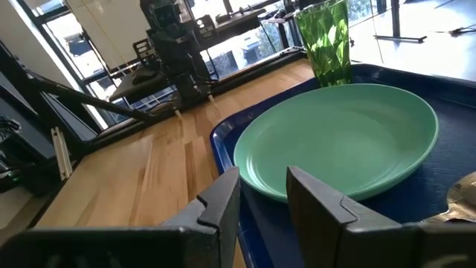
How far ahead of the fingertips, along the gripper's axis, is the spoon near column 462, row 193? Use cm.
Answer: Roughly 8.6cm
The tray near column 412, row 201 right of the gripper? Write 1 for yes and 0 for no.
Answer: 1
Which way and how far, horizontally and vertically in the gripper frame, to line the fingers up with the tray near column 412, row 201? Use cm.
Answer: 15.6cm right, then 8.8cm down
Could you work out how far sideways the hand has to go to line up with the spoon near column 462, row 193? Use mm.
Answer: 185mm right
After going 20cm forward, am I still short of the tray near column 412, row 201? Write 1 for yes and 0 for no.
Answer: 0
